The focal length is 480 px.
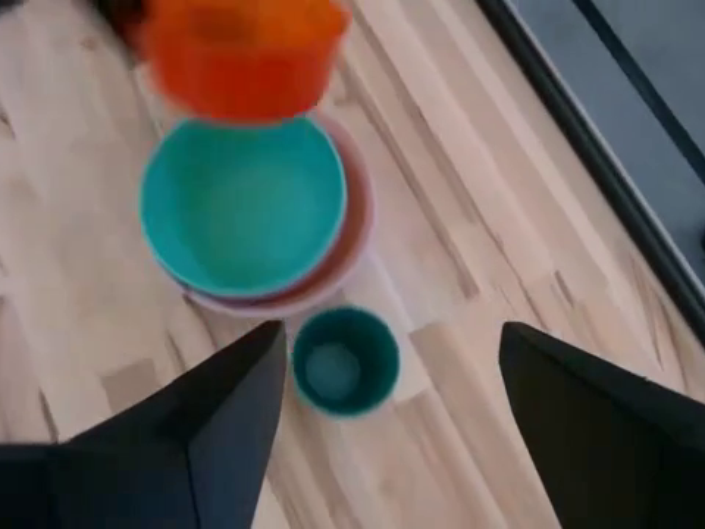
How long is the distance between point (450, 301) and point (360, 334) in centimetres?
12.8

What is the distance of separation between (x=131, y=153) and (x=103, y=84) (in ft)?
0.29

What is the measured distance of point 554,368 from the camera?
83mm

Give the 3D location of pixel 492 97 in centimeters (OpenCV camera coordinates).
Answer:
(16.0, -19.0, 54.3)

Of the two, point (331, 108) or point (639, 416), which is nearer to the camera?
point (639, 416)

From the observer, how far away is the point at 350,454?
16.53 inches

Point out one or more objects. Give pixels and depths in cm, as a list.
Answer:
- green cup [344, 362]: 41.3 cm

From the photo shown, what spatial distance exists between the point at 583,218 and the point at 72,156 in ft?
1.74

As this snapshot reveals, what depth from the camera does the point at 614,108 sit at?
1.60 m

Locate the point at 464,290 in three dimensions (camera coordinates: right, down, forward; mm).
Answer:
(112, 26, 475)

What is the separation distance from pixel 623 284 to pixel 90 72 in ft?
1.97

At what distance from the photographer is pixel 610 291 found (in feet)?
1.62

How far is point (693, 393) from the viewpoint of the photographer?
0.47 meters

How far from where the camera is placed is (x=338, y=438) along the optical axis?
0.42m

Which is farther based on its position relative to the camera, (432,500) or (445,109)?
(445,109)

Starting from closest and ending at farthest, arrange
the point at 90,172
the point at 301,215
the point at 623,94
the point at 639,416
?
the point at 639,416
the point at 301,215
the point at 90,172
the point at 623,94

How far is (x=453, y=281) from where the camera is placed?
1.563ft

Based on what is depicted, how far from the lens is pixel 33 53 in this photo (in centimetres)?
49.2
